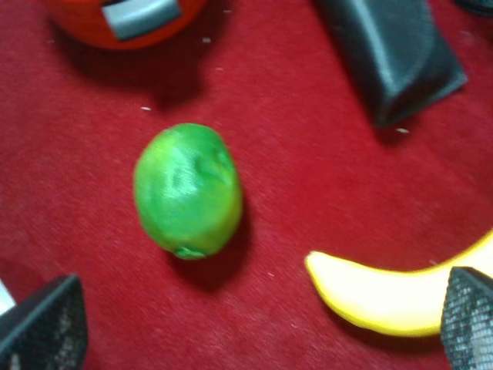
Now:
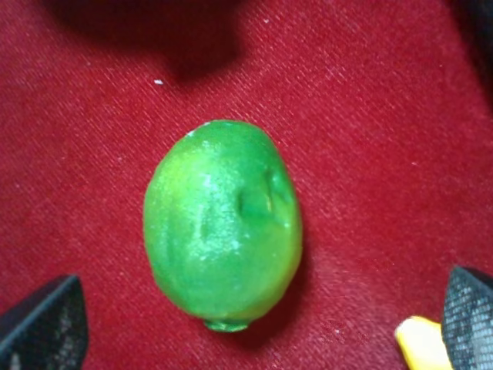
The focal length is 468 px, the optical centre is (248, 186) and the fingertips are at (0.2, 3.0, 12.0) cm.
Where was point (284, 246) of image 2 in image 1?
[226, 195]
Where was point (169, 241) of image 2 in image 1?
[151, 190]
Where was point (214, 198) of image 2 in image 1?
[181, 161]
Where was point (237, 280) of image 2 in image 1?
[195, 212]
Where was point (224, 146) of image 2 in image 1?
[188, 133]
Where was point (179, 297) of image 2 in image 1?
[157, 228]
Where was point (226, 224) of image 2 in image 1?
[188, 176]
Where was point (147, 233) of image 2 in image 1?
[137, 189]
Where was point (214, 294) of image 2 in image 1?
[180, 222]
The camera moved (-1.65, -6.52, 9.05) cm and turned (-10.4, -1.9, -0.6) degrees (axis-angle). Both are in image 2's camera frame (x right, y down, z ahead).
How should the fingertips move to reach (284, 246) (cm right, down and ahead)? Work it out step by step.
Same point in image 1: (226, 195)
Lens distortion: small
Corrected for the turn = (226, 195) rotated by (10.4, 1.9, 0.6) degrees = (242, 109)
Shift in y = 109 - 246 = -137 px
Pixels from centre = 109 - 186 = -77 px
Depth = (focal length * move down - pixels from centre * move ahead) / shift = (468 * (-6.52) - (-77) * 9.05) / (-137) = (-3051.36 - (-696.85)) / (-137) = -2354.51 / (-137) = 17.2 cm
Right of the camera = (x - centre x) * depth / focal length = (284 - 248) * 17.2 / 468 = 1.3 cm
Down from the camera = (y - centre y) * depth / focal length = (246 - 186) * 17.2 / 468 = 2.2 cm
Offset = (right, down, depth) - fingertips = (1.3, 2.2, 17.2) - (0.2, 3.0, 12.0) = (1.1, -0.8, 5.2) cm
Would closing now pinch that exact spot? no
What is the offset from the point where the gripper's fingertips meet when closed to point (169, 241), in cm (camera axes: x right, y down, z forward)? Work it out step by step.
Same point in image 1: (151, 190)
Lens distortion: small
Corrected for the turn = (151, 190) rotated by (10.4, 1.9, 0.6) degrees = (166, 104)
Shift in y = 104 - 241 = -137 px
Pixels from centre = 104 - 186 = -82 px
Depth = (focal length * move down - pixels from centre * move ahead) / shift = (468 * (-6.52) - (-82) * 9.05) / (-137) = (-3051.36 - (-742.1)) / (-137) = -2309.26 / (-137) = 16.9 cm
Right of the camera = (x - centre x) * depth / focal length = (169 - 248) * 16.9 / 468 = -2.9 cm
Down from the camera = (y - centre y) * depth / focal length = (241 - 186) * 16.9 / 468 = 2.0 cm
Offset = (right, down, depth) - fingertips = (-2.9, 2.0, 16.9) - (0.2, 3.0, 12.0) = (-3.1, -1.0, 4.9) cm
Would closing now pinch that exact spot? no
